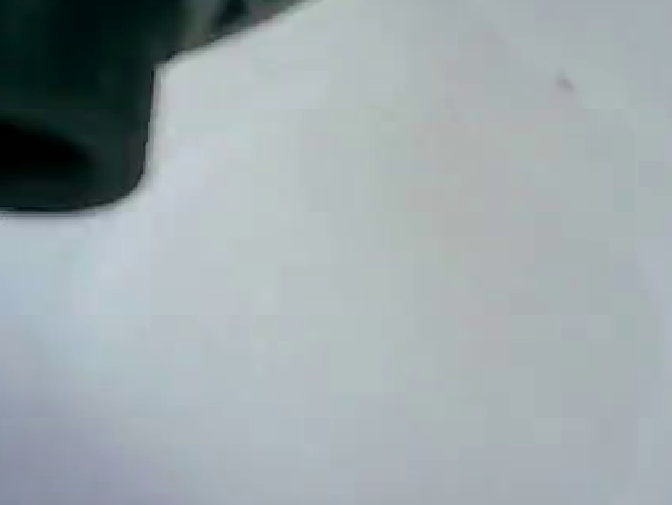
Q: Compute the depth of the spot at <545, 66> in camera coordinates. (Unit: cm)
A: 15.4 cm
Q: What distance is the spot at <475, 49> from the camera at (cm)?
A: 15.3 cm
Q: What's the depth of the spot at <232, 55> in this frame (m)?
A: 0.158 m
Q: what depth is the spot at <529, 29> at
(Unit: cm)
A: 15.0 cm
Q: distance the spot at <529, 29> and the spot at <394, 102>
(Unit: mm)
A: 32 mm
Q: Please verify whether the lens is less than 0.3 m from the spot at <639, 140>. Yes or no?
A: yes
